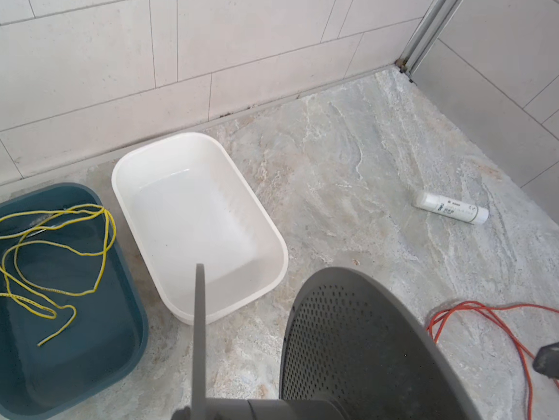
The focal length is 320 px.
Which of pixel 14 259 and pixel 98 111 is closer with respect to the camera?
pixel 14 259

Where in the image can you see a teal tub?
[56, 384]

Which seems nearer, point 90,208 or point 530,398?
point 90,208

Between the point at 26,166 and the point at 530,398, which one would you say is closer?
the point at 26,166

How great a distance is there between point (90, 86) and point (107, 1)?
0.343ft

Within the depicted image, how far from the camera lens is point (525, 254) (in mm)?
588

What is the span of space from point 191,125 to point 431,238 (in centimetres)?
42.4

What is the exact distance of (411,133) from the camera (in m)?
0.673

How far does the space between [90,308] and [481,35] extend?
78.3 cm

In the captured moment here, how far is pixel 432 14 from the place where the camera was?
746 mm

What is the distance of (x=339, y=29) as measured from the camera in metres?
0.636

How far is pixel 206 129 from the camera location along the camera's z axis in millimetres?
560

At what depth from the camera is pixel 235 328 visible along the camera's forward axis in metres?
0.398

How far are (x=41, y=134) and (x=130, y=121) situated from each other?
136mm

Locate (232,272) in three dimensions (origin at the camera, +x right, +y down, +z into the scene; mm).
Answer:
(-65, 80, 434)

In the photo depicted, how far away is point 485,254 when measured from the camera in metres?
0.569

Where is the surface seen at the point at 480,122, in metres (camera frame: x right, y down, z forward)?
(0.363, -0.149, 0.755)

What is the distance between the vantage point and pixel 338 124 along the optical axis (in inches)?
25.33

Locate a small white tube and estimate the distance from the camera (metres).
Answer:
(451, 207), 0.569 metres
